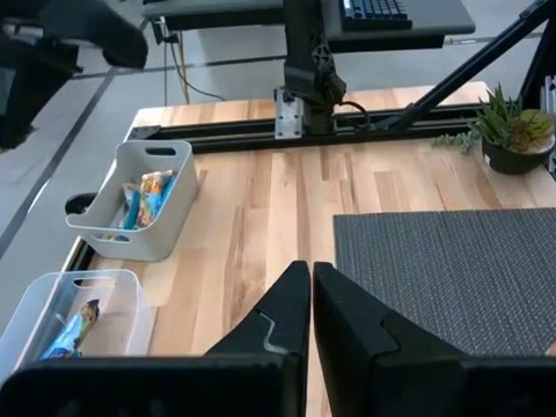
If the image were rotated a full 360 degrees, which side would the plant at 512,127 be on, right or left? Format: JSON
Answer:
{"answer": "right"}
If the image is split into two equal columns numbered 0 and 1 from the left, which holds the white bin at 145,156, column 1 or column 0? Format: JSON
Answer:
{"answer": "column 0"}
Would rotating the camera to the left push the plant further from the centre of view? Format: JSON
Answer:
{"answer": "yes"}
